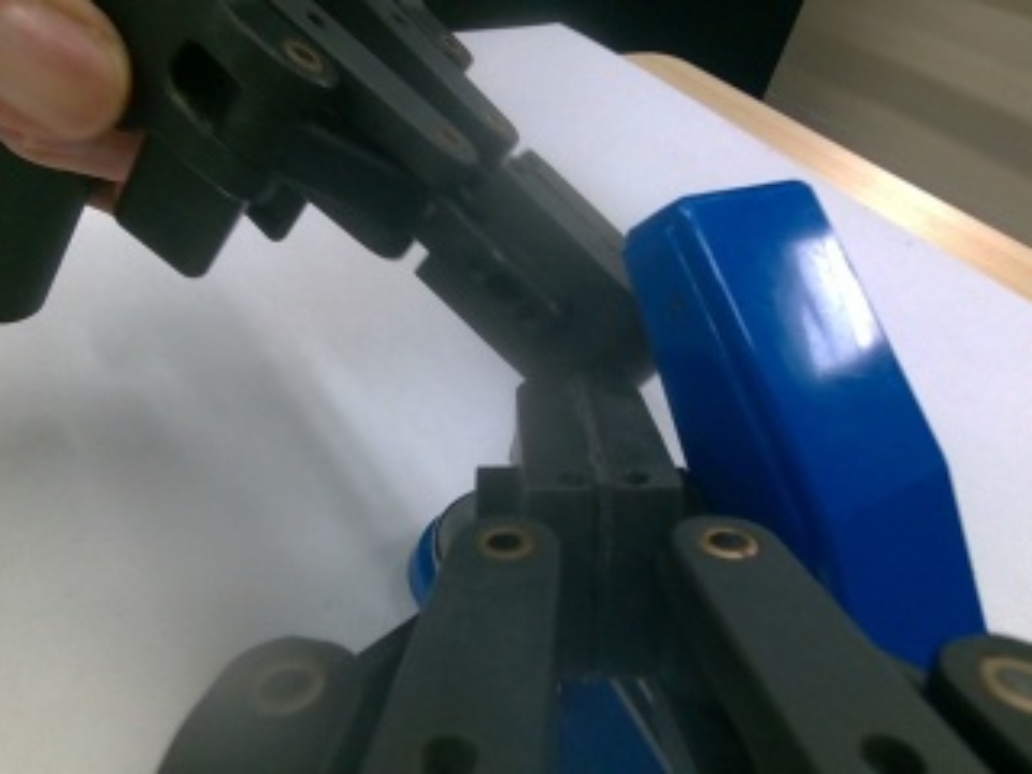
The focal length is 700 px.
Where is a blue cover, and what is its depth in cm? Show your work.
Position in the image: (814, 459)
Edge pixels: (700, 483), (906, 383)
Apparent size = √((906 - 700)² + (483 - 383)²) = 229 px
Actual size ≈ 2.4 cm
Depth = focal length × actual size / apparent size = 700 × 2.4 / 229 = 7.3 cm
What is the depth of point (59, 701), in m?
0.128
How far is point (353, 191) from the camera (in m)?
0.096
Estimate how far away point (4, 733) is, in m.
0.123
